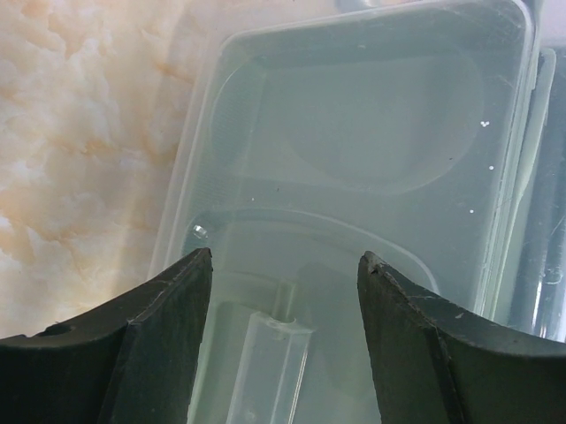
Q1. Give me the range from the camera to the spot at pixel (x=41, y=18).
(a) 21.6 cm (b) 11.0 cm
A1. a

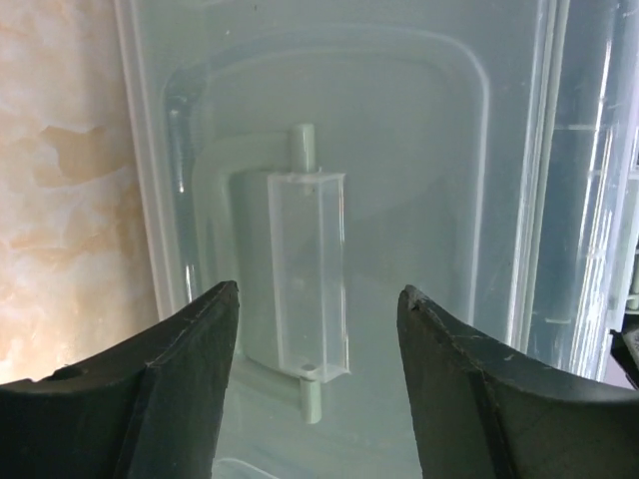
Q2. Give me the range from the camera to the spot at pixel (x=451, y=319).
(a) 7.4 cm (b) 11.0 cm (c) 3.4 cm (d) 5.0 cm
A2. b

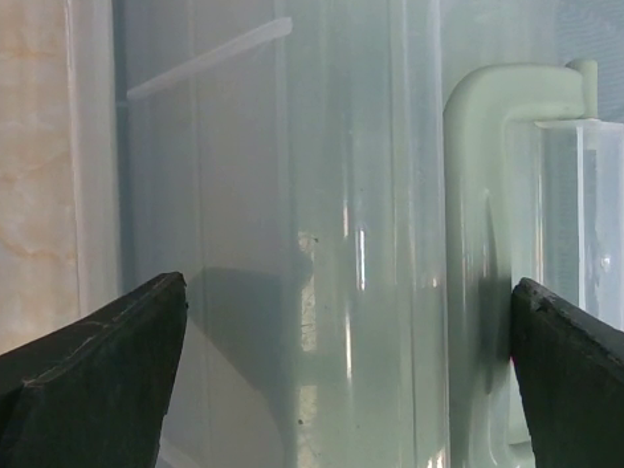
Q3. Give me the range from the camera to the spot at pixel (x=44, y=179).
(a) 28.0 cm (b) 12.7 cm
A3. a

